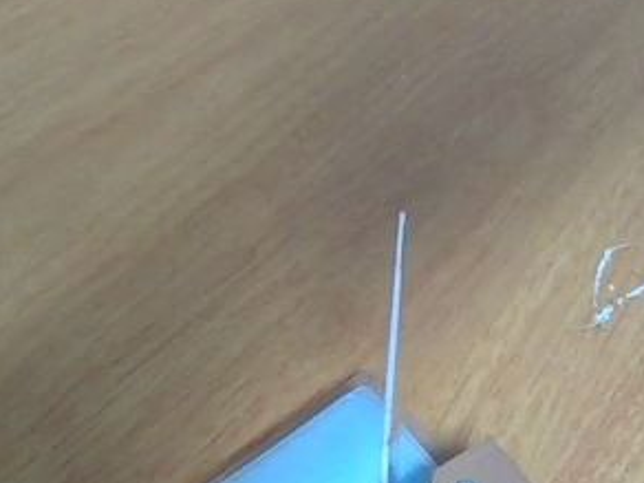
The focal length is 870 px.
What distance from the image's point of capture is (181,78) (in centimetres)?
31.5

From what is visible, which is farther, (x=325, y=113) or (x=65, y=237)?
(x=325, y=113)

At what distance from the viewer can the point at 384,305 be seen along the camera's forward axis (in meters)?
0.285

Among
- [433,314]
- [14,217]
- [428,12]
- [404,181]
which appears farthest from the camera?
[428,12]

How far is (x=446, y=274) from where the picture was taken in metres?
0.300

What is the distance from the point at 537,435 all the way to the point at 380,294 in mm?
69

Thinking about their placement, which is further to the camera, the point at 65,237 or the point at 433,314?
the point at 433,314

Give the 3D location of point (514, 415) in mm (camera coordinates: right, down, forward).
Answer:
(63, 57, 275)

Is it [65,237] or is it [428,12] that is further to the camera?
[428,12]

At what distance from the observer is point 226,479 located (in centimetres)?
22.8

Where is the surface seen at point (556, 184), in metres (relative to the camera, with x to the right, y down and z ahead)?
(0.095, -0.023, 0.342)

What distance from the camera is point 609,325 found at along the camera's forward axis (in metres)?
0.308

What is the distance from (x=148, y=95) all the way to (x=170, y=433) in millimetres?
124

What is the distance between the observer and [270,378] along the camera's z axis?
10.16 inches

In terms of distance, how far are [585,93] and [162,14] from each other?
184 mm

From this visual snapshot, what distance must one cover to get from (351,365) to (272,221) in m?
0.056

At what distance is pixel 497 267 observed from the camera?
0.308 metres

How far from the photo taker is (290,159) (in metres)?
0.308

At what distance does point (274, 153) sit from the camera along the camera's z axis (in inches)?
12.14

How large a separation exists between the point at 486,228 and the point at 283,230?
7.9 centimetres

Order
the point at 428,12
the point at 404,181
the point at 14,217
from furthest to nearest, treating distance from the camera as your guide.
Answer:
the point at 428,12 → the point at 404,181 → the point at 14,217

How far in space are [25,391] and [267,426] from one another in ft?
0.220

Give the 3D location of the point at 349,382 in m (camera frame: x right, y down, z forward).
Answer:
(0.009, 0.044, 0.264)
